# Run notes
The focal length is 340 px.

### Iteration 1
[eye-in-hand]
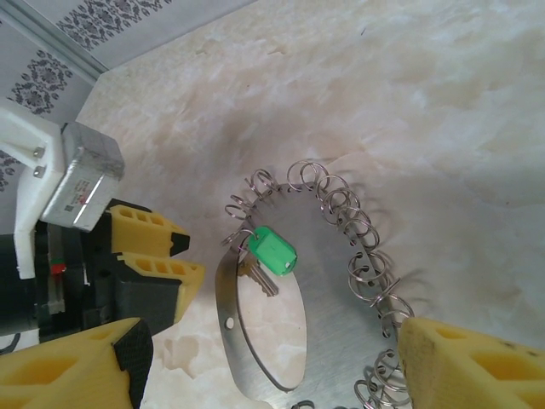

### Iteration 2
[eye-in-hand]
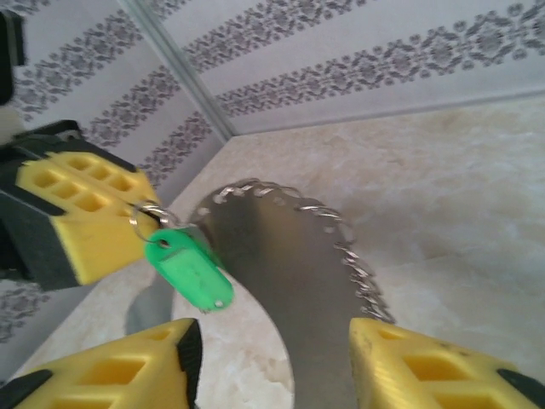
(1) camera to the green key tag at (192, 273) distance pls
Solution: Approximately 5.5 inches
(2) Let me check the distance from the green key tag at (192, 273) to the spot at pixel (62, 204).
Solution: Approximately 2.3 inches
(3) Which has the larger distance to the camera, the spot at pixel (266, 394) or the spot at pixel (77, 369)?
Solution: The spot at pixel (266, 394)
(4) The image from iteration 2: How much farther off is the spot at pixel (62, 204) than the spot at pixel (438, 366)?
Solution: Approximately 2.5 inches
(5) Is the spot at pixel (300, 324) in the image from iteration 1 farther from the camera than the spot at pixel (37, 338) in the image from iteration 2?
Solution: No
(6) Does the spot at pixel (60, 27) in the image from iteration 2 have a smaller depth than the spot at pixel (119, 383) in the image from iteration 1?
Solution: No
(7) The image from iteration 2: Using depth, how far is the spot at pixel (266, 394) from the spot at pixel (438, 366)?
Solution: Approximately 11.6 inches
